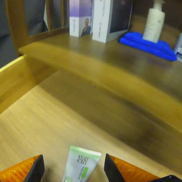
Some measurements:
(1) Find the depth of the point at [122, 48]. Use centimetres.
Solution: about 24.0 centimetres
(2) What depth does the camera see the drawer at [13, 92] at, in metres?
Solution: about 0.235 metres
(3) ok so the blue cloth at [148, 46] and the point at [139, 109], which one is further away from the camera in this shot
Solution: the blue cloth at [148, 46]
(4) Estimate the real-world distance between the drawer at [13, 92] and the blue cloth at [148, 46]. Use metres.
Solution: about 0.316 metres
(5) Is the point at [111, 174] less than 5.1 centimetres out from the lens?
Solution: no
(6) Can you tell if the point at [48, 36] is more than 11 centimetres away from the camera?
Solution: yes
